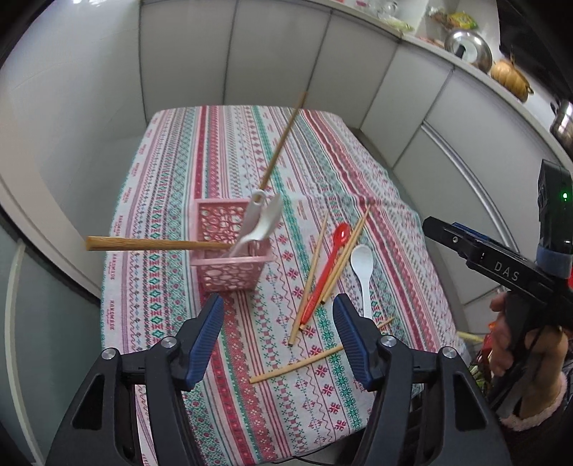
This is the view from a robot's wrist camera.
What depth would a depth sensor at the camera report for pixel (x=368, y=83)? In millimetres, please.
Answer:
892 mm
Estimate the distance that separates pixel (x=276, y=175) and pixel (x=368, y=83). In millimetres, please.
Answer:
992 mm
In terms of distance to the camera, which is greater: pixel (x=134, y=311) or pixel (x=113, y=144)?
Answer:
Pixel (x=113, y=144)
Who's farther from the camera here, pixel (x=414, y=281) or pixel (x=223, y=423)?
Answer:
Pixel (x=414, y=281)
